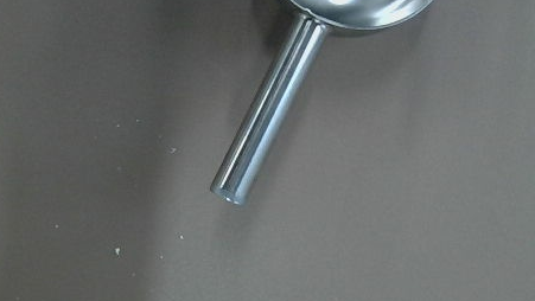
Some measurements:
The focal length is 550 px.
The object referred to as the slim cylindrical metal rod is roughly 4 inches long.
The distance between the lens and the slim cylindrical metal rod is 10 inches.
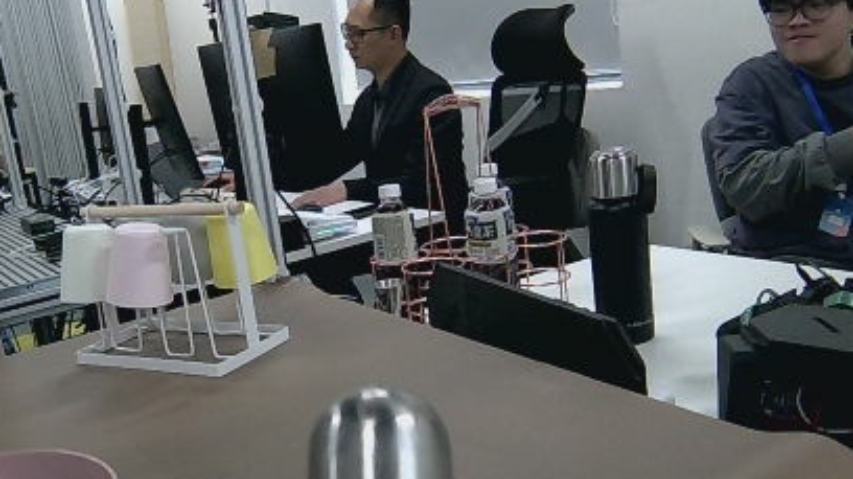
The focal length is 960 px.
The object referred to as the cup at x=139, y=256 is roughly 4 inches long.
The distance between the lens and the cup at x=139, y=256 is 42 inches.
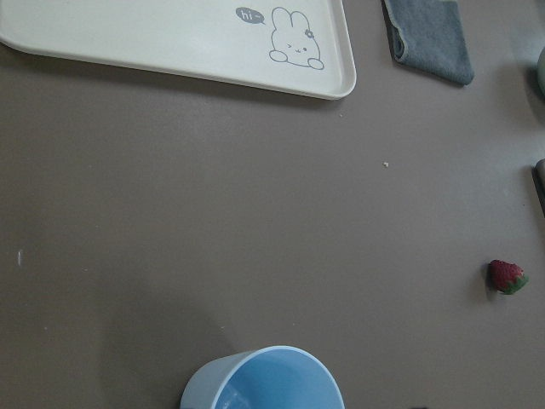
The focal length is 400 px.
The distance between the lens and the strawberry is 16 inches.
